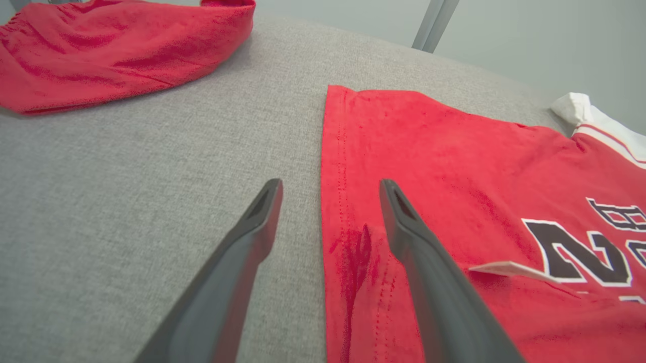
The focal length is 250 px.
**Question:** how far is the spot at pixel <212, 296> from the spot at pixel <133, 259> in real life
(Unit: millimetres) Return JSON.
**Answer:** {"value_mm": 89}

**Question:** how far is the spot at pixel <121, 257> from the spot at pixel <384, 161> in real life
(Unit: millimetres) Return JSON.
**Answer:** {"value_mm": 166}

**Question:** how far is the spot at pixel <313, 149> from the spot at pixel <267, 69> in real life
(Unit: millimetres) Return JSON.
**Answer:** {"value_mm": 109}

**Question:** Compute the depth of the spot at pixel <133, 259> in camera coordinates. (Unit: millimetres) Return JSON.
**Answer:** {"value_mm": 118}

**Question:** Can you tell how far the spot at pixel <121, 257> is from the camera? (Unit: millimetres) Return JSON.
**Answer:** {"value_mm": 117}

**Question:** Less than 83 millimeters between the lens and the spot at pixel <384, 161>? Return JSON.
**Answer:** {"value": false}

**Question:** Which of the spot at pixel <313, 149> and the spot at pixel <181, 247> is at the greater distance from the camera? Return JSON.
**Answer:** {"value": "spot at pixel <313, 149>"}

